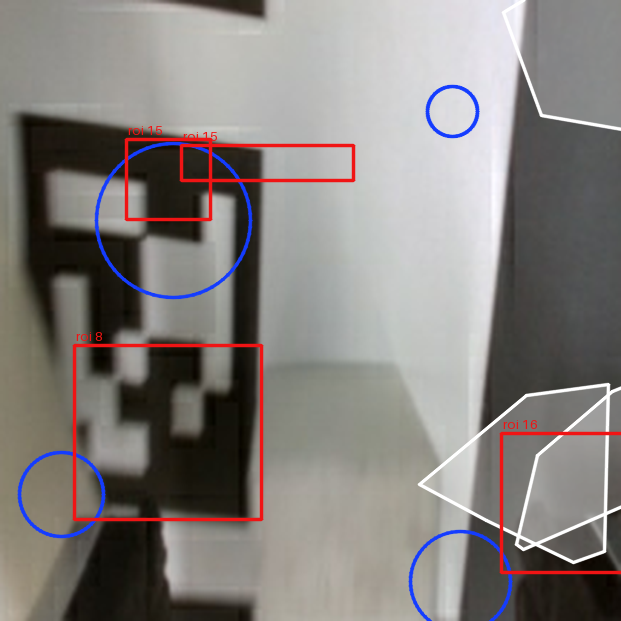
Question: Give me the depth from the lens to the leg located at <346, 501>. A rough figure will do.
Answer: Approximately 0.07 m.

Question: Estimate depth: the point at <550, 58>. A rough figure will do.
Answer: Approximately 0.09 m.

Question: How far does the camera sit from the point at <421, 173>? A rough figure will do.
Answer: Approximately 0.10 m.

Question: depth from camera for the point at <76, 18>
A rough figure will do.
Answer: Approximately 0.09 m.

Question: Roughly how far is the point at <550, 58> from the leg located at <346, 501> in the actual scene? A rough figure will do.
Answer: Approximately 0.07 m.

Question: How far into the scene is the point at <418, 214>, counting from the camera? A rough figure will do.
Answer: Approximately 0.10 m.

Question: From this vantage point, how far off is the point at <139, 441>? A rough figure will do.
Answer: Approximately 0.10 m.

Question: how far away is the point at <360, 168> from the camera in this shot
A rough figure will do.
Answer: Approximately 0.10 m.

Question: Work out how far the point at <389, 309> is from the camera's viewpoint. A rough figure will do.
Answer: Approximately 0.10 m.

